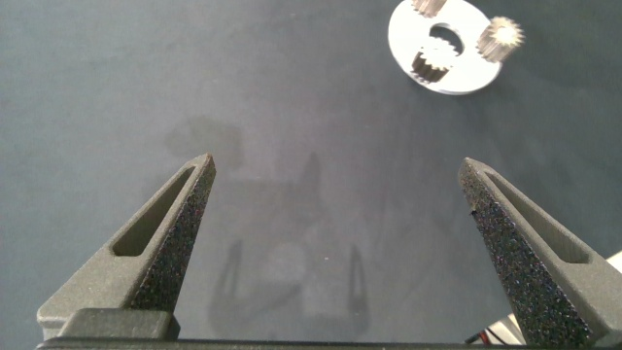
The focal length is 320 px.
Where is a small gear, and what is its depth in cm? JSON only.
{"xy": [501, 38], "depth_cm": 29.9}
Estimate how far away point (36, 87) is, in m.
0.261
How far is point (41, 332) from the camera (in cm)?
21.3
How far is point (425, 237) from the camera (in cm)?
27.5
